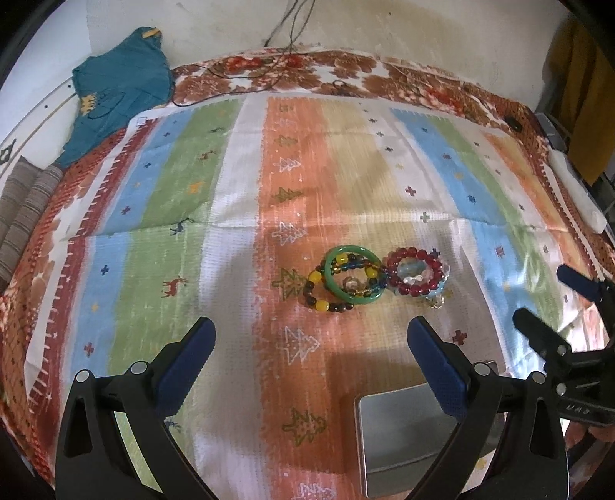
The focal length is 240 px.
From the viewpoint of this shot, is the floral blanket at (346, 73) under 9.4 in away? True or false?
False

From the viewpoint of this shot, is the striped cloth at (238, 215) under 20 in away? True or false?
True

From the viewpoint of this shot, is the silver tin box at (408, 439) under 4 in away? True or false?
False

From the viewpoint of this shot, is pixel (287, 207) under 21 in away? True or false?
True

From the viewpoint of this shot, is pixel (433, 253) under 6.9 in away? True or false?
False

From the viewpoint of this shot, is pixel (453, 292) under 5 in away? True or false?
False

